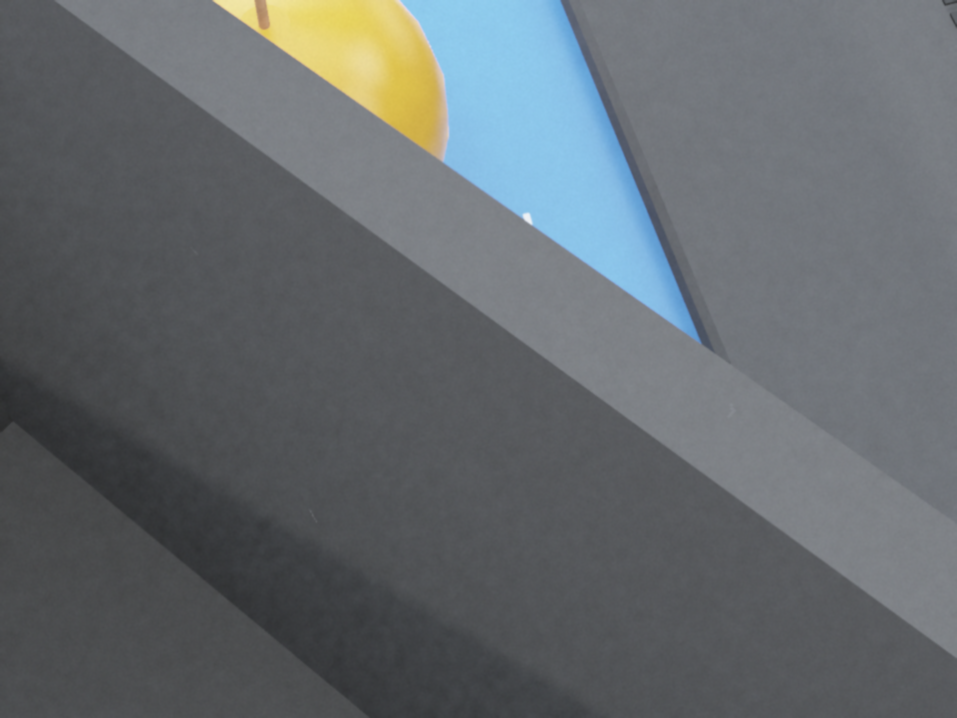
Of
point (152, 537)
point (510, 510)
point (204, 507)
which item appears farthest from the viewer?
point (152, 537)

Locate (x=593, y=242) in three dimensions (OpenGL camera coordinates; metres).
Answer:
(0.028, 0.028, -0.477)

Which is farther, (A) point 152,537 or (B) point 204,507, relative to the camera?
(A) point 152,537

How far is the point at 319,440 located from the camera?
0.295 metres

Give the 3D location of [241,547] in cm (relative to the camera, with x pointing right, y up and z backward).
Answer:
(-4.6, -3.7, -38.5)

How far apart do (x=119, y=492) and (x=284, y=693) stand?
57 millimetres

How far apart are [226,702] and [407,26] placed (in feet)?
0.503

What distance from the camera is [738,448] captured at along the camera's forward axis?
208 mm

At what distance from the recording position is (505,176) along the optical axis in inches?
19.14

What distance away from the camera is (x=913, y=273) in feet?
1.503

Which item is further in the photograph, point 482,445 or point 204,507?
point 204,507

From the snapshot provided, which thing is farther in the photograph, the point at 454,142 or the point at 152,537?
the point at 454,142

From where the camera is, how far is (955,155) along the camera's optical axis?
473 mm

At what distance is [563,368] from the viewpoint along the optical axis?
0.213 m

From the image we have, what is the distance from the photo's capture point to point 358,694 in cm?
41.0

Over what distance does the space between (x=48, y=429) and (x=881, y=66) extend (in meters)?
0.220

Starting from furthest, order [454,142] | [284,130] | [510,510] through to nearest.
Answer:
[454,142] → [510,510] → [284,130]

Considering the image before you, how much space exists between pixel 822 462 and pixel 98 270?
0.144 meters

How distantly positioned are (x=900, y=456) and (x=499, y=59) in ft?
0.486

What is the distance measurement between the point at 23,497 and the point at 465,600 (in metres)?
0.173

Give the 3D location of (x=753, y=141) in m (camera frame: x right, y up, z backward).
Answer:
(0.067, 0.053, -0.476)

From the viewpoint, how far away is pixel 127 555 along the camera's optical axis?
1.434 ft

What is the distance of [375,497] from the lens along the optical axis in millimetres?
297
